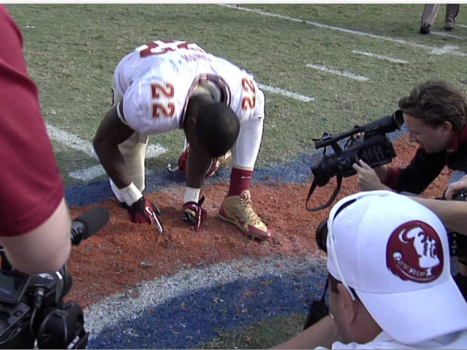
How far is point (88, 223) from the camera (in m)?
1.669
